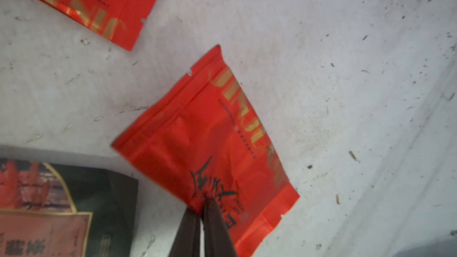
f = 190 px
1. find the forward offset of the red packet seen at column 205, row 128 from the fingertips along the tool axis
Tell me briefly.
2.7 centimetres.
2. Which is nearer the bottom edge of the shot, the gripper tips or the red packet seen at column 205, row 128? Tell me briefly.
The gripper tips are closer to the bottom edge than the red packet seen at column 205, row 128.
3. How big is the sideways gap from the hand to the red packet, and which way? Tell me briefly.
That's 0.2 centimetres to the right.
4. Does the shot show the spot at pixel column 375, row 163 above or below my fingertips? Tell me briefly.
The spot at pixel column 375, row 163 appears above the fingertips in the shot.
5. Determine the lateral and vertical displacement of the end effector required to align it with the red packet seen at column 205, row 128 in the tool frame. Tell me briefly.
Go 0.2 centimetres to the right and 3.0 centimetres up.
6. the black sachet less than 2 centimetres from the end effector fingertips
no
